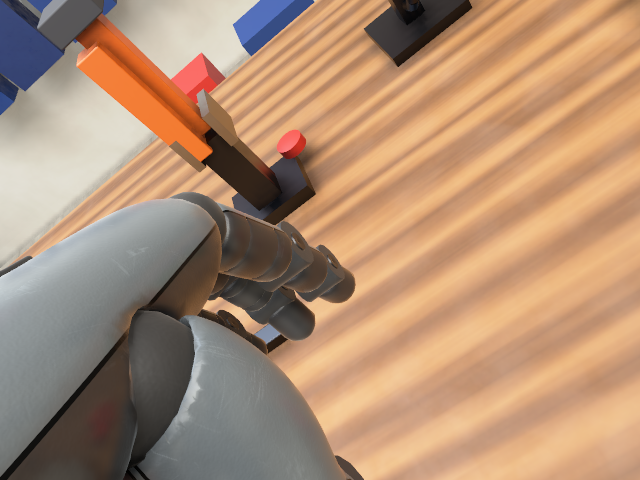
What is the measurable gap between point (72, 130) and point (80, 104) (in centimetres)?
17.4

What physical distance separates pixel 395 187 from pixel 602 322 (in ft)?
0.813

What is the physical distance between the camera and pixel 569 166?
452mm

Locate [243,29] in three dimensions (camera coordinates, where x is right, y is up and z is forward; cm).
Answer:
(-17.4, 47.9, 122.7)

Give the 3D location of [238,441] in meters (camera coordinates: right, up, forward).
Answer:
(-0.013, -0.031, 0.084)

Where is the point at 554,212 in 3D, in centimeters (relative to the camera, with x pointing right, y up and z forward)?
(19.0, 2.2, 43.7)

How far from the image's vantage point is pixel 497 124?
0.524 metres

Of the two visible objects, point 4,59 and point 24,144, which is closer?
point 4,59

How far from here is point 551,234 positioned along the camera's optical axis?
0.428 meters

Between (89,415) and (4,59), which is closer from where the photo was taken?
(89,415)

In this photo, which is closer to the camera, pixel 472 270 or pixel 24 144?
pixel 472 270

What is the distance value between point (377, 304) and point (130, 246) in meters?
0.407

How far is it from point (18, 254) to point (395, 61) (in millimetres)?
3537

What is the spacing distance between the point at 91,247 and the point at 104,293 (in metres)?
0.014

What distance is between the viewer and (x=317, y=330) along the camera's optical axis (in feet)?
1.690

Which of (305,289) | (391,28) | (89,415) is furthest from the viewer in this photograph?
(391,28)

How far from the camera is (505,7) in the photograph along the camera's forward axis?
0.613 m

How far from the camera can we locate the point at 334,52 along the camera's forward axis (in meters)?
0.784

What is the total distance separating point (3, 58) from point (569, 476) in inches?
115.35

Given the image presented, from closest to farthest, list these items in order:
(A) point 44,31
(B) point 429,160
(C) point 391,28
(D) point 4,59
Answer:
(A) point 44,31 → (B) point 429,160 → (C) point 391,28 → (D) point 4,59

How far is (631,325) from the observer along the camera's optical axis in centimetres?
35.8

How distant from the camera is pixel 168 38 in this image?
2.952 metres

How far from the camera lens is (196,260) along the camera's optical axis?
110 millimetres
